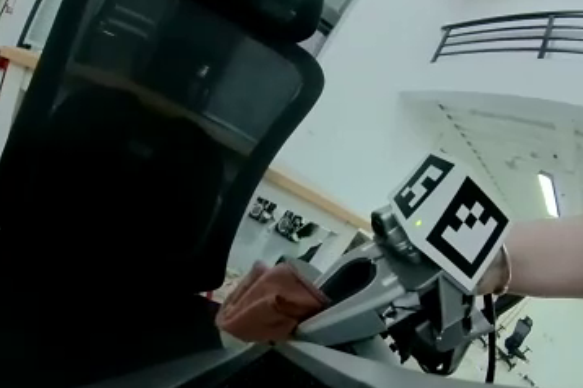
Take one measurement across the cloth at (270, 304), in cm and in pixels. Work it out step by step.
Actual size: about 8.0 cm
Edges: (237, 338), (300, 275)
Size in the image = sqrt((300 - 237)^2 + (338 - 275)^2) = 89 px
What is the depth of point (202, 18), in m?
0.35
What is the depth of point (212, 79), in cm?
38.4
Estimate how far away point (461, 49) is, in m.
2.22
